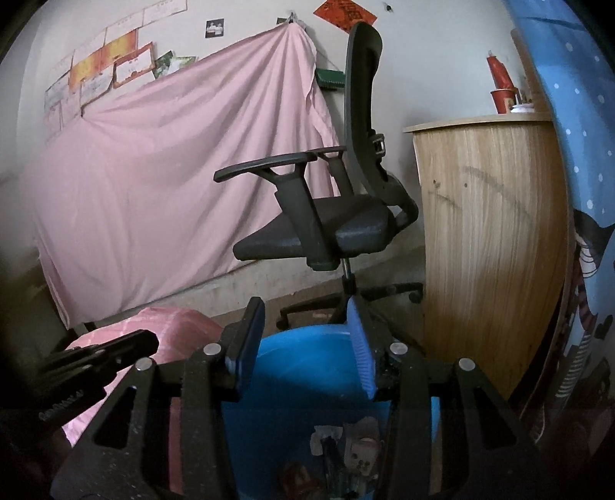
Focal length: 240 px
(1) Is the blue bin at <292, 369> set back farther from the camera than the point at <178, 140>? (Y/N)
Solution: N
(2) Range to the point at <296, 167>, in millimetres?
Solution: Close to 432 millimetres.
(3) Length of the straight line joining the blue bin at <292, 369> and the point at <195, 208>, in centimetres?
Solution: Straight line: 91.6 centimetres.
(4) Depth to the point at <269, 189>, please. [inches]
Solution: Approximately 41.0 inches.
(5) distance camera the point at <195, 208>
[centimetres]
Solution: Its depth is about 100.3 centimetres.
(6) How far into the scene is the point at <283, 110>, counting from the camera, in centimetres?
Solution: Roughly 95.2 centimetres from the viewpoint.
